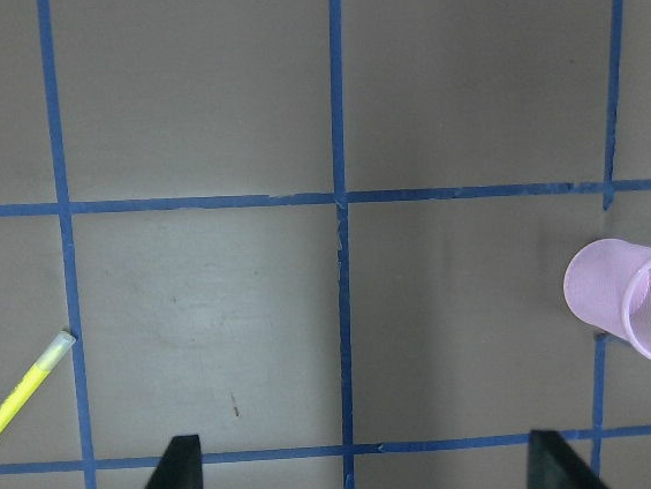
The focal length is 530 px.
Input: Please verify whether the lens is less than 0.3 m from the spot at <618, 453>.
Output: no
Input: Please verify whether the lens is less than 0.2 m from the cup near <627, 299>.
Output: no
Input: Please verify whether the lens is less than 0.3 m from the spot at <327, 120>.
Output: no
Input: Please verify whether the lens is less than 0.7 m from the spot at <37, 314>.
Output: yes
